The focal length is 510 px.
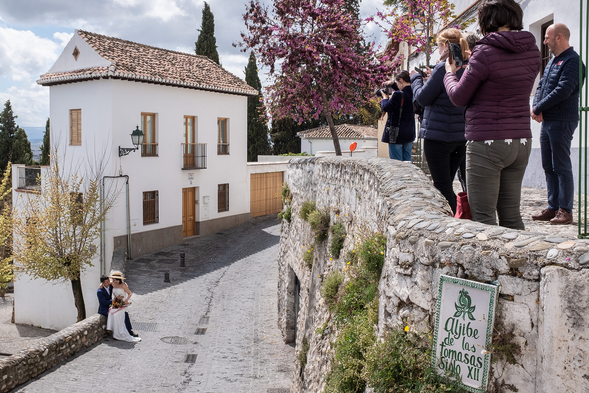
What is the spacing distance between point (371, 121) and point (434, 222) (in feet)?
127

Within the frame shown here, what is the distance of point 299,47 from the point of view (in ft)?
43.7

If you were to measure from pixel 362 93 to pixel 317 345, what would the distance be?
902 cm

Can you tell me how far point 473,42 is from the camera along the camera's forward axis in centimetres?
477

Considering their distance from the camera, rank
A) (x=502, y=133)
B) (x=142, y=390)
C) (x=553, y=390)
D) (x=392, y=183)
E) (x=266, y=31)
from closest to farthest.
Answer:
(x=553, y=390), (x=502, y=133), (x=392, y=183), (x=142, y=390), (x=266, y=31)

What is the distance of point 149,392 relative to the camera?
8861 millimetres

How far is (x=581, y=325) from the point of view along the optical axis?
2.66m

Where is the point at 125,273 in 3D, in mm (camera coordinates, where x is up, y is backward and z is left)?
(-2498, -16518, 5480)

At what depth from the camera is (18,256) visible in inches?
629

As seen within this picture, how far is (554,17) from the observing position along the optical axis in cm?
942

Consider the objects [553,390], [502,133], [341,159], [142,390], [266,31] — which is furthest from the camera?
[266,31]

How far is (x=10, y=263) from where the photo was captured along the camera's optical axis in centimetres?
2343

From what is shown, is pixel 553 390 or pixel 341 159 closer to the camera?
pixel 553 390

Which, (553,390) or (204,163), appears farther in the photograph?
(204,163)

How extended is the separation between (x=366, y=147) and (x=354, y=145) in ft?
49.2

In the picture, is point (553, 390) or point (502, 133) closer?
point (553, 390)

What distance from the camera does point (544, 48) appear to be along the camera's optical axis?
32.5 ft

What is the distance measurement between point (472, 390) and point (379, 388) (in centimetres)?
77

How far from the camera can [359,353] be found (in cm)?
482

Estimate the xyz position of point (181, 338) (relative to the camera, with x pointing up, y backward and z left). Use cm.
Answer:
(-331, -1193, 264)

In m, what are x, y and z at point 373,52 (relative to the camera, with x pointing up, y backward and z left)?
(4.10, -14.42, -2.25)

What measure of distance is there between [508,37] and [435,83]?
1214mm

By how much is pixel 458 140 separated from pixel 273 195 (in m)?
22.8
